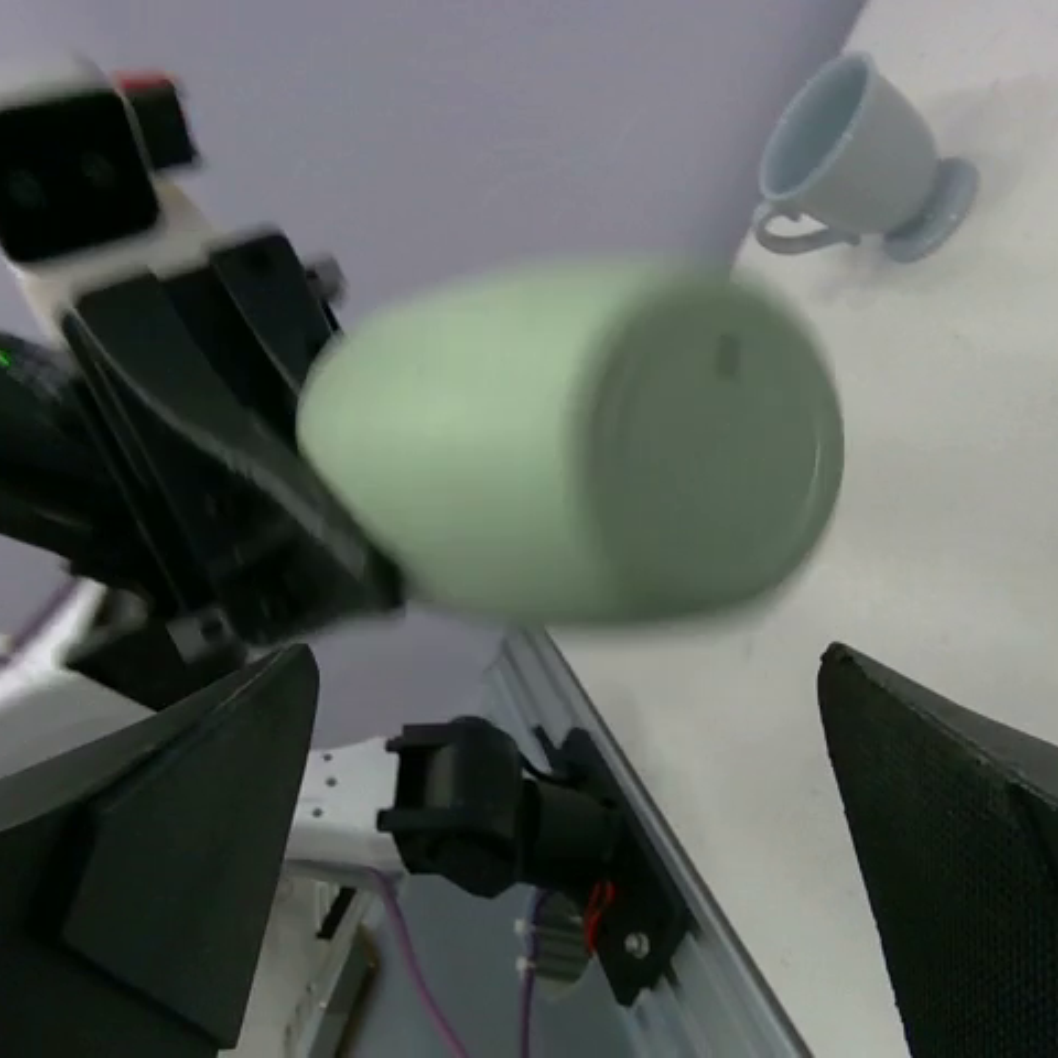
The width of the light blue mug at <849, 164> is 0.11 meters.
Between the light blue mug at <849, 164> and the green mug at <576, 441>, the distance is 0.41 meters.
